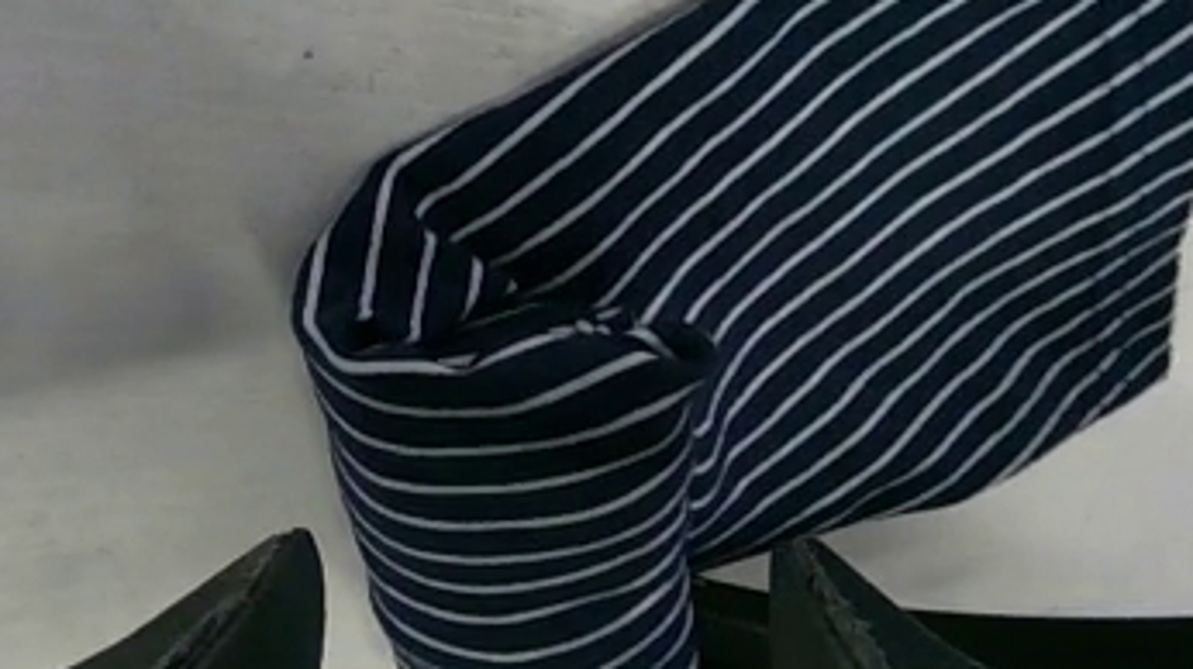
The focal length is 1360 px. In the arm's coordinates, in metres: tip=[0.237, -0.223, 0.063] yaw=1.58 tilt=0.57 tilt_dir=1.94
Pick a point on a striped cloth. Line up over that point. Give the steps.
Striped cloth: at (805, 260)
Where the gripper would land: (451, 430)
Error right in the picture ≈ 0.064 m
Error up in the picture ≈ -0.005 m, after correcting for the viewing angle (in raw pixels, the point is above the landing spot)
Picture right, in the arm's axes = (cos(yaw), sin(yaw)) = (cos(1.58), sin(1.58)) = (-0.009, 1.000)
Picture up, in the arm's axes = (-sin(yaw), cos(yaw)) = (-1.000, -0.009)
Move = error right * picture right + error up * picture up = 0.064 * (-0.009, 1.000) + (-0.005) * (-1.000, -0.009) = (0.004, 0.064) m
Target = tip + move = (0.237, -0.223) + (0.004, 0.064) = (0.241, -0.159) m
Length of the move = sqrt(0.004^2 + 0.064^2) = 0.064 m
Already lined up (within 0.02 m)? 0.064 >= 0.02, so no
